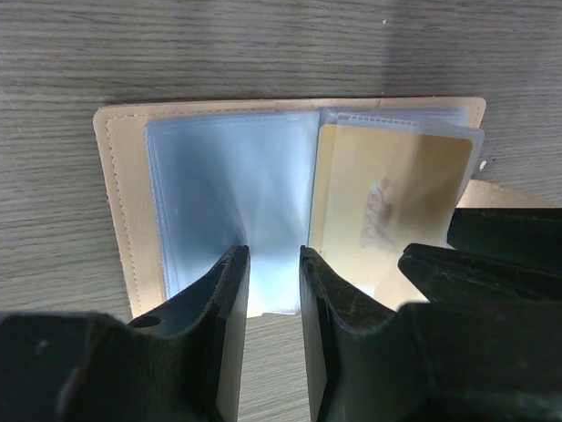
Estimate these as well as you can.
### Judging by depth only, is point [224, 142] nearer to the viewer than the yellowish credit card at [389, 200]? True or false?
True

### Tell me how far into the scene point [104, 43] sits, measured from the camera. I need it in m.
Relative to the camera, point [104, 43] sits at a depth of 0.104 m.

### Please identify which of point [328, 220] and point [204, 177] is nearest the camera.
Checking point [328, 220] against point [204, 177], the one with less depth is point [204, 177].

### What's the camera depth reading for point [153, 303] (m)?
Looking through the camera, point [153, 303] is about 0.151 m away.

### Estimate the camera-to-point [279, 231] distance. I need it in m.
The z-distance from the camera to point [279, 231] is 0.153 m.

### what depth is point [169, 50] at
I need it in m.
From the lens, point [169, 50] is about 0.110 m away.

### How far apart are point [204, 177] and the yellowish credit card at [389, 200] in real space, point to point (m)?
Point [204, 177] and the yellowish credit card at [389, 200] sit about 0.081 m from each other.

